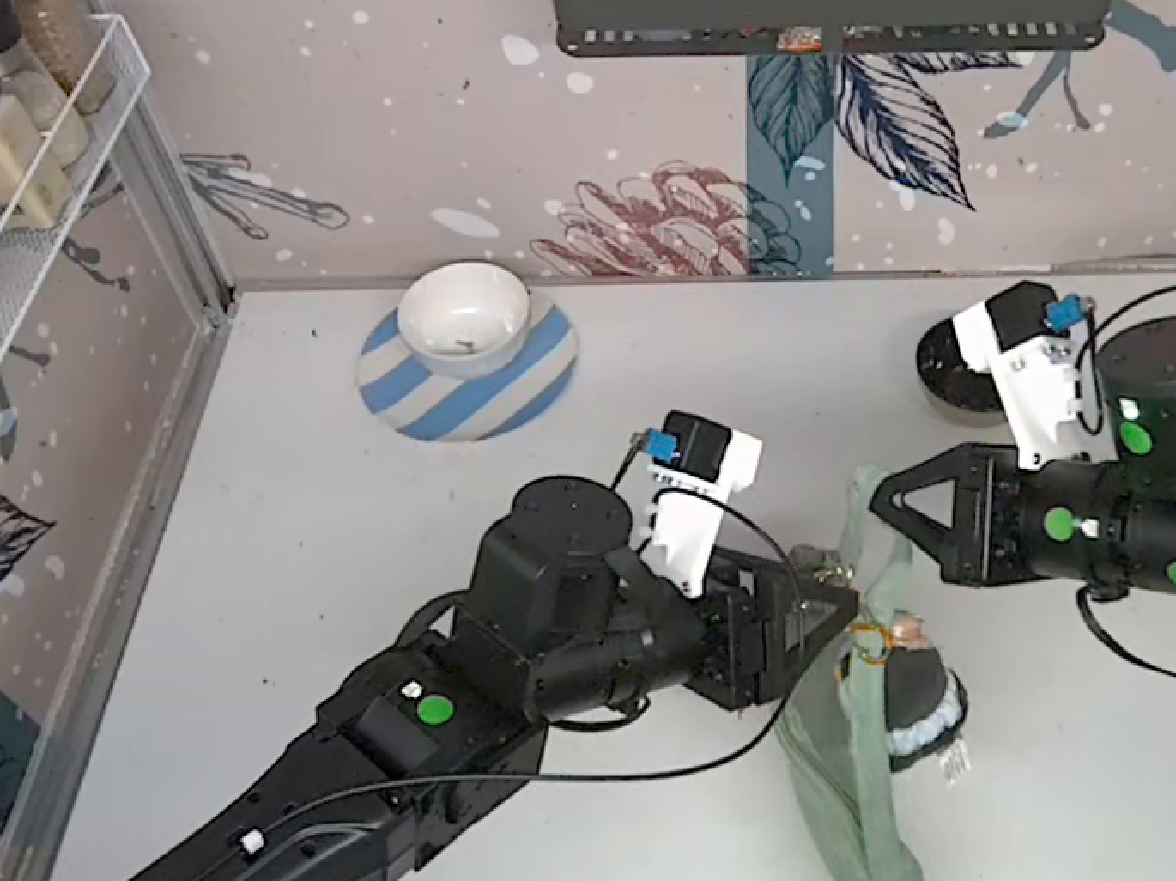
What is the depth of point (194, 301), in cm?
125.4
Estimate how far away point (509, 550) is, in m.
0.550
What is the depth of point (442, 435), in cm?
111.0
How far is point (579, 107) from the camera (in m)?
1.139
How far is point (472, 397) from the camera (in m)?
1.131
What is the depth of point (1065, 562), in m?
0.582
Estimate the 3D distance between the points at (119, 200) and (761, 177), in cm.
58.7
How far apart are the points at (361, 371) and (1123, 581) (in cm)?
80.3
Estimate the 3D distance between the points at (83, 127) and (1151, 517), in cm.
76.3
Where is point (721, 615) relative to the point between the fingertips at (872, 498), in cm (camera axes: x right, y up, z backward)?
-8.2, -5.5, 4.6
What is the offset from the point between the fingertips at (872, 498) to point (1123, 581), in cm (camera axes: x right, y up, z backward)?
10.2, -2.7, 11.2
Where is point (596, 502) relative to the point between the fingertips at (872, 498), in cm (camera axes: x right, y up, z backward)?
-14.0, 0.7, 9.0
